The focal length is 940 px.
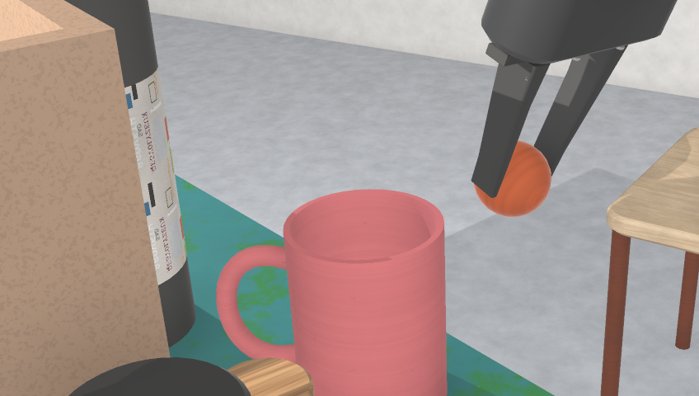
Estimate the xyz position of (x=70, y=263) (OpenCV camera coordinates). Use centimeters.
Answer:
(-8.8, 2.1, 29.5)

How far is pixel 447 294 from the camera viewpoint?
208.3 cm

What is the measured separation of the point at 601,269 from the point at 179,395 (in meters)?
1.968

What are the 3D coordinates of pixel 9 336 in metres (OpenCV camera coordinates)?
(-0.106, 0.043, 0.292)

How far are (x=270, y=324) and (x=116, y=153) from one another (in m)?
0.256

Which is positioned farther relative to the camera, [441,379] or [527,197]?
[527,197]

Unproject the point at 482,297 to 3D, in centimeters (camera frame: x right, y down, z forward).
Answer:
(29.2, 21.8, 206.2)

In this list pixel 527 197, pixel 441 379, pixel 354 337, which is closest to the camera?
pixel 354 337

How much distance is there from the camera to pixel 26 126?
27.2cm

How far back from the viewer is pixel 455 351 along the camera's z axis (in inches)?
19.56

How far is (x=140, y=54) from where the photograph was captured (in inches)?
17.90

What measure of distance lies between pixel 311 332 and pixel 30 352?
5.93 inches

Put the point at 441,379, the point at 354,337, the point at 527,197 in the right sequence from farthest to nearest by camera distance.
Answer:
the point at 527,197
the point at 441,379
the point at 354,337

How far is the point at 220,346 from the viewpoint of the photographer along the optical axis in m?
0.513

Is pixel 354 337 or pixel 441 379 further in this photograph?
pixel 441 379

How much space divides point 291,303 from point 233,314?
34 mm

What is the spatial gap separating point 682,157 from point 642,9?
47.47 inches

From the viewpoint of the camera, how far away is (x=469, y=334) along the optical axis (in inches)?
76.23

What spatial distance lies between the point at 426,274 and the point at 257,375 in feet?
0.327

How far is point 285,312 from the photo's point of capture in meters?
0.541

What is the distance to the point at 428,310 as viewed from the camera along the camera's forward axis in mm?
419

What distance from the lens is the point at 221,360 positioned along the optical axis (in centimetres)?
50.1
